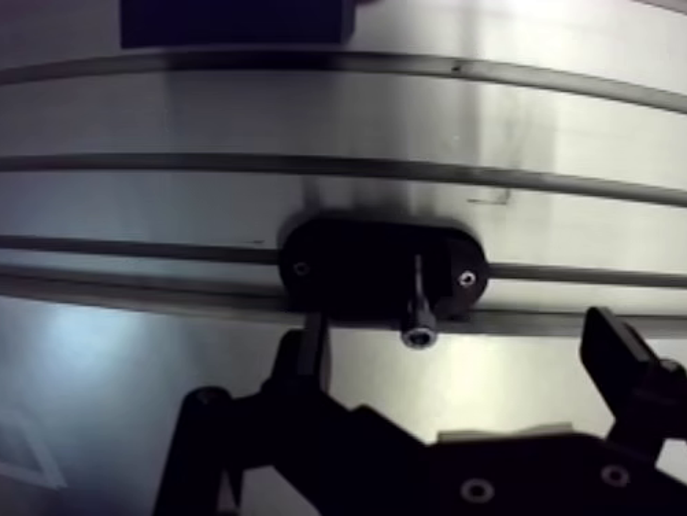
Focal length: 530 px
Q1. What's the distance to the bolt at (x=418, y=310) from the camera position? Answer in a sentence.
A1. The depth is 22.5cm.

Q2. From the camera's point of view, is the black oval holder at (x=386, y=268) more than 11cm away?
A2. Yes.

Q3. Find the distance between the black oval holder at (x=386, y=268) and the point at (x=99, y=63). Answer in a sentence.
A3. My estimate is 17.5cm.

Q4. Find the distance between the point at (x=163, y=292) and the camera. Tell me briefly.
A4. About 28.2cm.

Q5. How far is the point at (x=99, y=63) from where the picture was taken? Answer in a sentence.
A5. Its depth is about 22.7cm.

Q6. Depth to the point at (x=524, y=126), please. Tell me briefly.
A6. About 22.7cm.

Q7. is the point at (x=545, y=50) closer than 10cm to the camera
A7. No.

